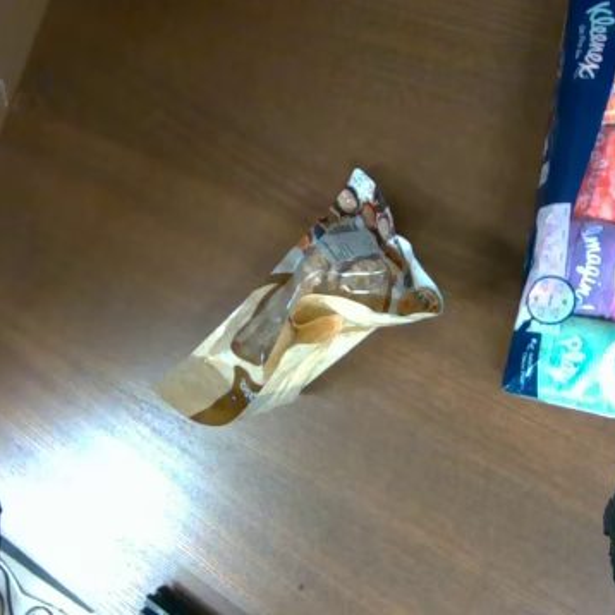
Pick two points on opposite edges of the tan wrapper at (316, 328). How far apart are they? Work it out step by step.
Physical span ≈ 16.7 cm
Edges: (232, 420), (401, 237)
Span in the image = √((401 - 232)² + (420 - 237)²) = 249 px
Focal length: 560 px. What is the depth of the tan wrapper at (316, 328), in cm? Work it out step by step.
Depth = focal length × physical span / span in the image = 560 × 16.7 / 249 = 37.6 cm
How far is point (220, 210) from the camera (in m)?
0.458
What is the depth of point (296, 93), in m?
0.440
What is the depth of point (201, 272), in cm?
46.1
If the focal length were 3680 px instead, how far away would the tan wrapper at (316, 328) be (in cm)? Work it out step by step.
Depth = focal length × physical span / span in the image = 3680 × 16.7 / 249 = 246.8 cm
